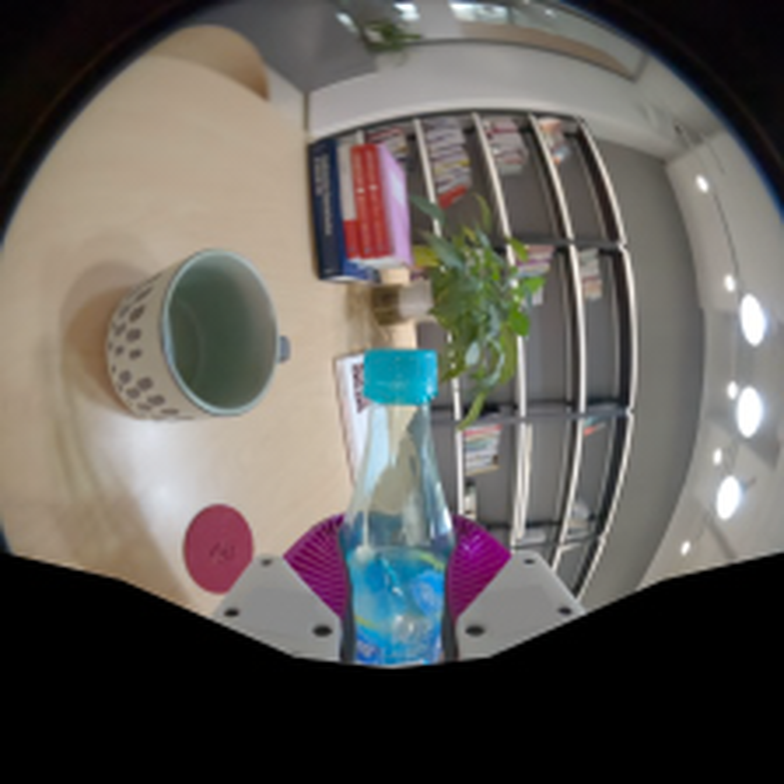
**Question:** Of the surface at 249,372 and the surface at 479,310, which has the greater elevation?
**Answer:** The surface at 479,310.

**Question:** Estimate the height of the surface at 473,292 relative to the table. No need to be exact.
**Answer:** ~22 cm.

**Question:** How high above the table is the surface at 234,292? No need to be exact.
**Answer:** ~7 cm.

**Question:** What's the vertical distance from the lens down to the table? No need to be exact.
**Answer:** ~22 cm.

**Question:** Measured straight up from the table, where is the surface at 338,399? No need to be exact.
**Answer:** ~0 cm.

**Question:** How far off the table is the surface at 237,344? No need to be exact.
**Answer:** ~6 cm.

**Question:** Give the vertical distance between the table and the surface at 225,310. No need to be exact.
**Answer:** ~5 cm.

